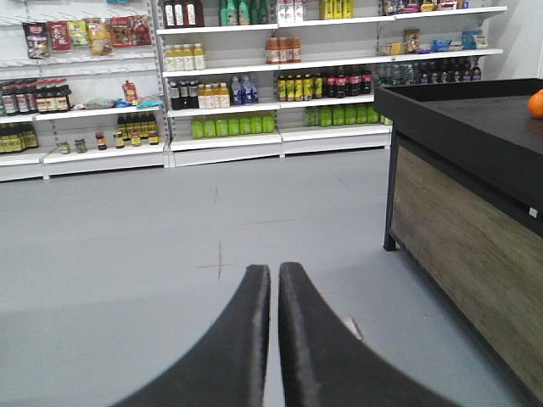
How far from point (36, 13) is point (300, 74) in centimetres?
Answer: 212
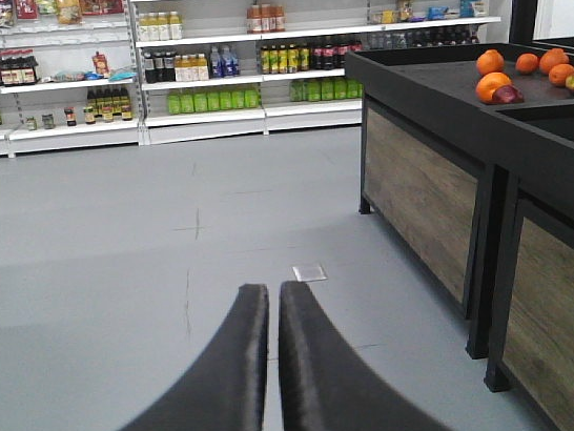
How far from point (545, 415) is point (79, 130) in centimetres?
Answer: 350
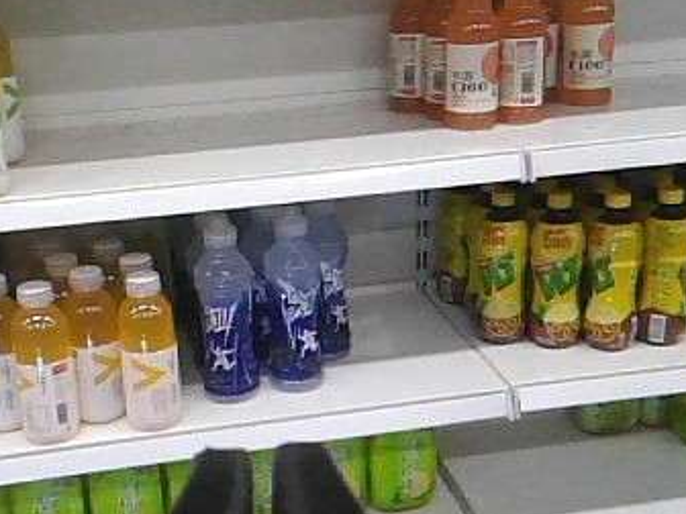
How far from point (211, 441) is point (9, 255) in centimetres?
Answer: 35
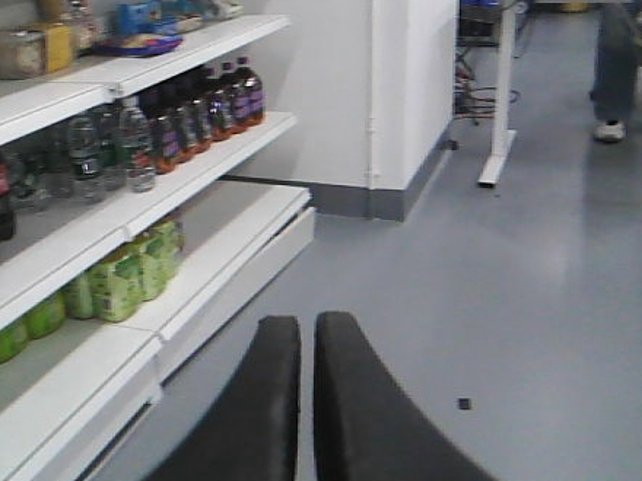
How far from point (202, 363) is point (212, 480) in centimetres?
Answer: 178
